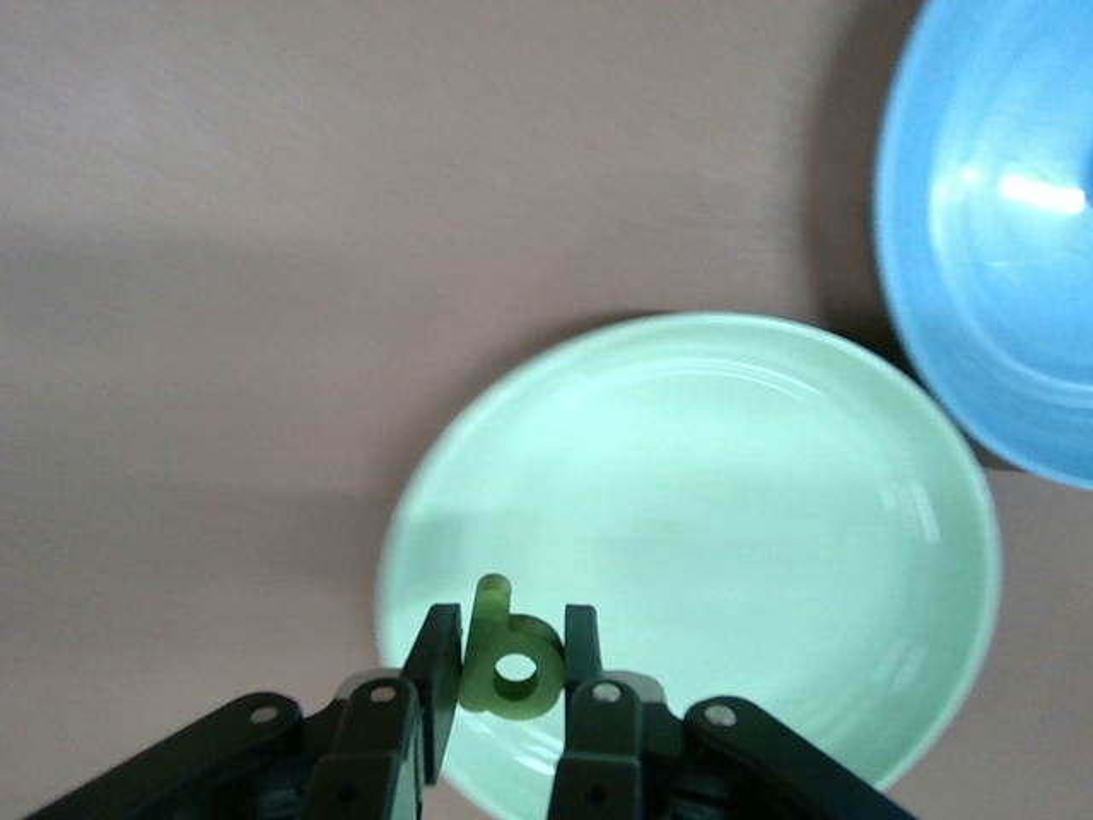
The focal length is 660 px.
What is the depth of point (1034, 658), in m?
0.25
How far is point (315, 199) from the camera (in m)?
0.20
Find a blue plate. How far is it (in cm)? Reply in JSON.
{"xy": [984, 161], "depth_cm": 20.0}
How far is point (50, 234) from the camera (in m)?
0.20
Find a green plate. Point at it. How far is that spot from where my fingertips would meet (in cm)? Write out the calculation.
Where the fingertips would meet: at (510, 667), depth ≈ 16.4 cm
Green plate: at (769, 513), depth ≈ 22.7 cm
Forward = object depth - fingertip depth = 22.7 - 16.4 = 6.3 cm
Right of the fingertips ≈ 8.5 cm
Down from the fingertips ≈ -2.9 cm
Total distance = √(forward² + right² + down²) = √(6.3² + 8.5² + (-2.9)²) = 11.0 cm
